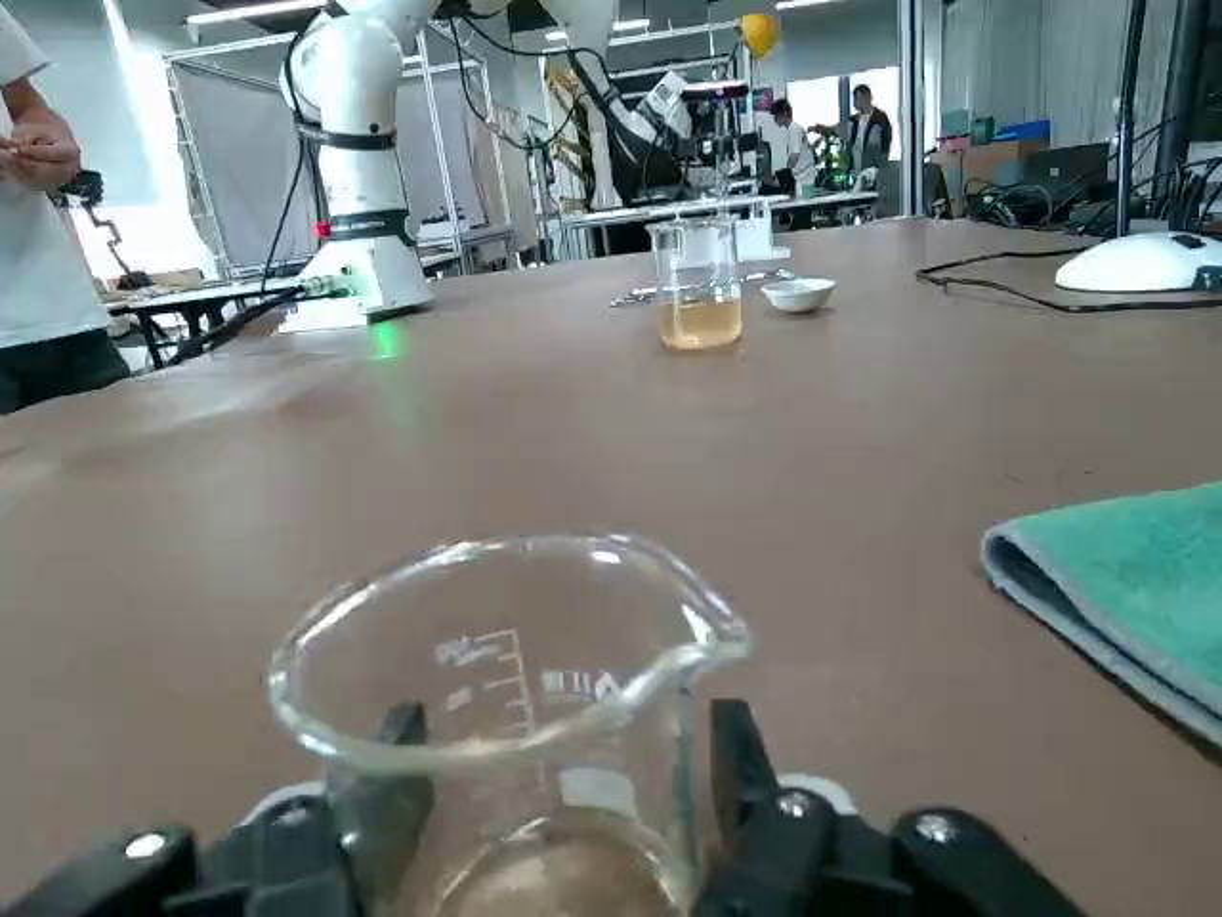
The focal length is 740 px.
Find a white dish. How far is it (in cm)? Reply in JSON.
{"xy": [804, 295], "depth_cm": 68.5}
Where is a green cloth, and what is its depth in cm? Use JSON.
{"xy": [1121, 574], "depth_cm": 20.3}
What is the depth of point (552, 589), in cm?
18.6
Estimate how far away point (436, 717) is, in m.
0.164
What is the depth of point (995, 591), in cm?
22.3
